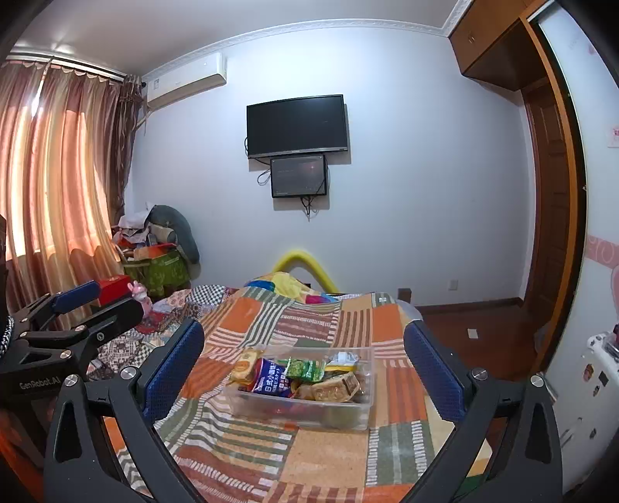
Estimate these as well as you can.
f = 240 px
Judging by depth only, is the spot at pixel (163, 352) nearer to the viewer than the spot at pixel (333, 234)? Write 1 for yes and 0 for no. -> 1
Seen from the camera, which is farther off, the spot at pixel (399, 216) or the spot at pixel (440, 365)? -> The spot at pixel (399, 216)
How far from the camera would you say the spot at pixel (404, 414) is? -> Approx. 0.31 m
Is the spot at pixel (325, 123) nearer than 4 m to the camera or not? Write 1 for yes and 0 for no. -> 1
